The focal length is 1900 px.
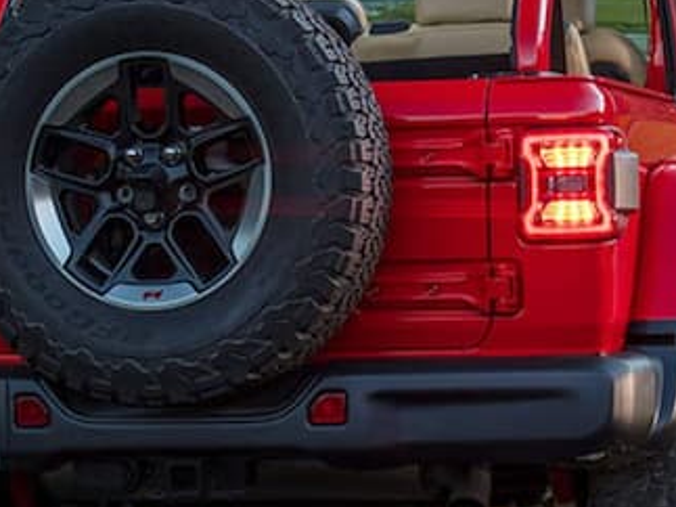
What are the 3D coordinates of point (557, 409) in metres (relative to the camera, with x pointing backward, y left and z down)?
(-4.73, -0.55, 0.39)

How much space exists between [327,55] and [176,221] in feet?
1.81

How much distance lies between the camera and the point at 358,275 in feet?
15.3

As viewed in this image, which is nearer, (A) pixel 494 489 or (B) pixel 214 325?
(B) pixel 214 325

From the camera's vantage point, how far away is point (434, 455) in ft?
16.0

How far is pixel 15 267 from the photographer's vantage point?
189 inches

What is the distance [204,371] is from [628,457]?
117cm

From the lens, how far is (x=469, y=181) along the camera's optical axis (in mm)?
4876

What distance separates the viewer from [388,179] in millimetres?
4768

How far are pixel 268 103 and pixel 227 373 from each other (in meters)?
0.66

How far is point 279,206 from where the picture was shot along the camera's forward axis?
4.62 m

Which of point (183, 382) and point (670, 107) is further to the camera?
point (670, 107)

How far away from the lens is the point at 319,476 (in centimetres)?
519

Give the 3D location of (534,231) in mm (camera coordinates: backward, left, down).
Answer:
(-4829, -500, -57)

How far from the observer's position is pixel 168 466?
5192 mm

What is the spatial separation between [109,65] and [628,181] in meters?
1.34

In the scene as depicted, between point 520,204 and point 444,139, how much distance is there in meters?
0.26

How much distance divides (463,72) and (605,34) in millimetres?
1536

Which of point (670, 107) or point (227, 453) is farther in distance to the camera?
point (670, 107)

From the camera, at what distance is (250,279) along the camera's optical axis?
15.2ft

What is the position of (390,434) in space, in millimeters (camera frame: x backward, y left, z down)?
(-4831, -133, 459)
